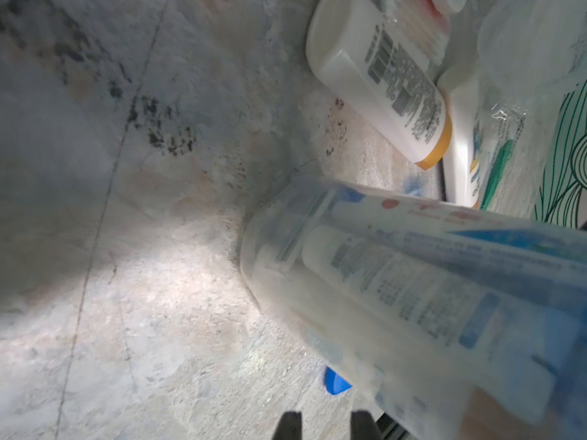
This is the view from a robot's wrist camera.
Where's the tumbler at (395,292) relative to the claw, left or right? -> right
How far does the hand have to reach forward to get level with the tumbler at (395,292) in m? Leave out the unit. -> 0.013
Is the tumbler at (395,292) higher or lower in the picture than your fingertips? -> higher
